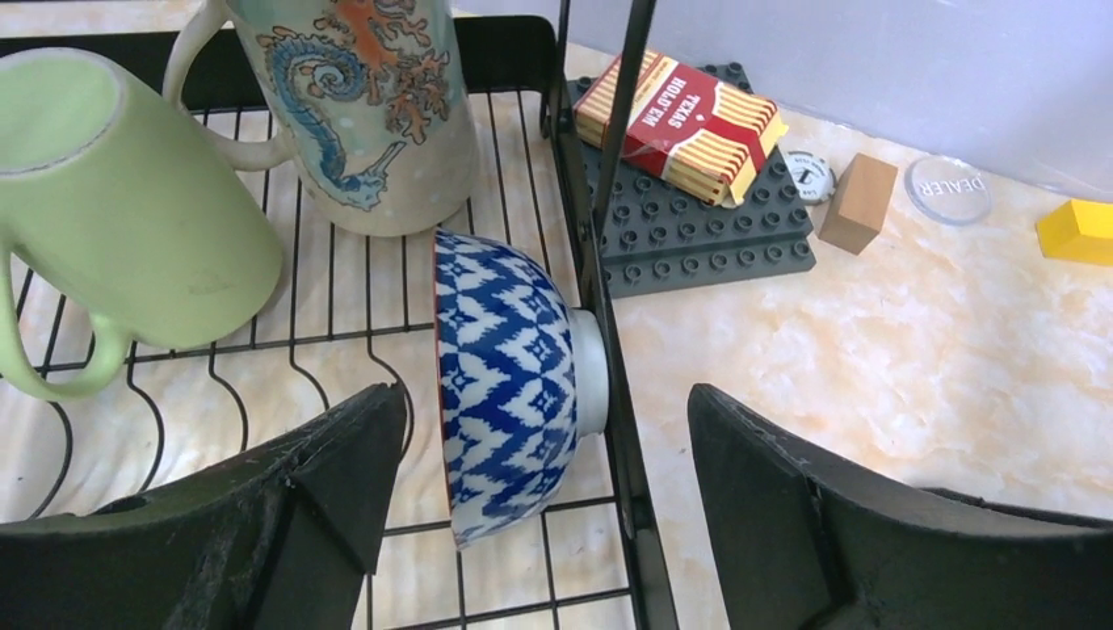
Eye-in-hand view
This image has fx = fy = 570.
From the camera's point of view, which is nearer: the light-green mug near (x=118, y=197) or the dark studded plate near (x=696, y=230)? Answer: The light-green mug
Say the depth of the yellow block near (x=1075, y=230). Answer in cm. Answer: ~31.6 cm
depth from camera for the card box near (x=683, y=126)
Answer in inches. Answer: ~11.9 in
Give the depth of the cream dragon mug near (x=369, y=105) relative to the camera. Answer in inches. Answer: ~8.5 in
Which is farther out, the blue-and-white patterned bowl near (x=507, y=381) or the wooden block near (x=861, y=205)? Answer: The wooden block
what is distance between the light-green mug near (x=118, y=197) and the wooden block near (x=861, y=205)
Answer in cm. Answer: ~34.0 cm
